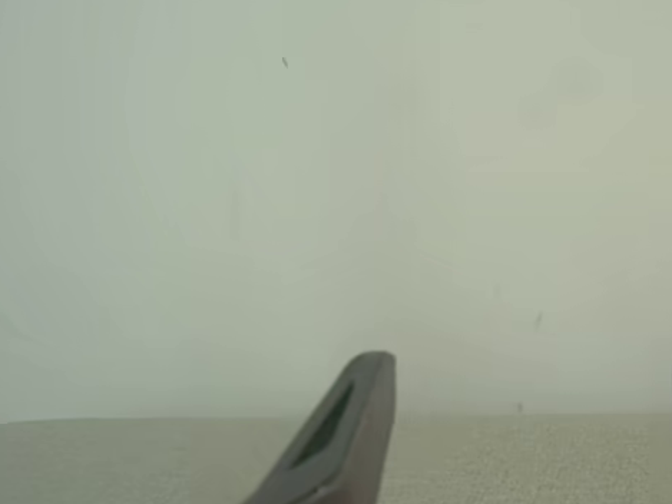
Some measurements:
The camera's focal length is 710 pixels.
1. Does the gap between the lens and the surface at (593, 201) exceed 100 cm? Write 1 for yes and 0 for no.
0
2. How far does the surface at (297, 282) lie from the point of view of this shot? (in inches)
About 27.2 in.
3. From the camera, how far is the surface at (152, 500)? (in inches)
About 18.3 in.
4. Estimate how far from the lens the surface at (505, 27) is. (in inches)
About 21.1 in.
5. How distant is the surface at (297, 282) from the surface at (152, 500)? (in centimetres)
About 26.8 cm.
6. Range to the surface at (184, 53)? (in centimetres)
About 65.9 cm.
